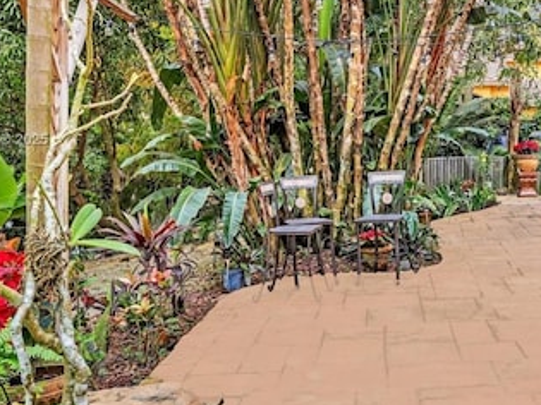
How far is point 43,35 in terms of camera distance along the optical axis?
2.73 metres

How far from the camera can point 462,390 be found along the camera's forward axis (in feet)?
9.88

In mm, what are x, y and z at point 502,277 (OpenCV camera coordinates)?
(1989, 649, 5225)

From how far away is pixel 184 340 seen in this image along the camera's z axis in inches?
163

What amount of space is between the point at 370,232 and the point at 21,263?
3766mm

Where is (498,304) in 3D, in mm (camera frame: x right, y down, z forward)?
(1645, 742, 4405)

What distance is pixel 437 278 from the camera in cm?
530

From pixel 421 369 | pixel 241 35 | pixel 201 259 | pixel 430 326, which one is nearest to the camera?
pixel 421 369

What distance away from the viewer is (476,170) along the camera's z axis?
38.0 feet

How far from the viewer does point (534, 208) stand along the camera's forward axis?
9600 millimetres

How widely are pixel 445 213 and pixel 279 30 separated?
4.44 meters

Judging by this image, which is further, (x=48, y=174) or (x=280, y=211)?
(x=280, y=211)

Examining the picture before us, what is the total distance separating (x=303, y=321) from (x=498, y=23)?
8.67 meters

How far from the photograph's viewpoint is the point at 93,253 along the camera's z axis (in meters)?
8.52

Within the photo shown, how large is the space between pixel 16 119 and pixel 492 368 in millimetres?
6679

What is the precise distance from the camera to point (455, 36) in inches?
243

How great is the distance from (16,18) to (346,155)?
4.28 m

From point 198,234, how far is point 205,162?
0.70 meters

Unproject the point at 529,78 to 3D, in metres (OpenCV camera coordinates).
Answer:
(5.37, -2.57, 12.20)

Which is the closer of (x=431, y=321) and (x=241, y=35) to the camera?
(x=431, y=321)

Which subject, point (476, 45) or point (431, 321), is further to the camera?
point (476, 45)

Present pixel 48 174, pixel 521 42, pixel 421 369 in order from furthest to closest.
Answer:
pixel 521 42, pixel 421 369, pixel 48 174

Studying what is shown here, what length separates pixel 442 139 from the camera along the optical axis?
34.7 feet
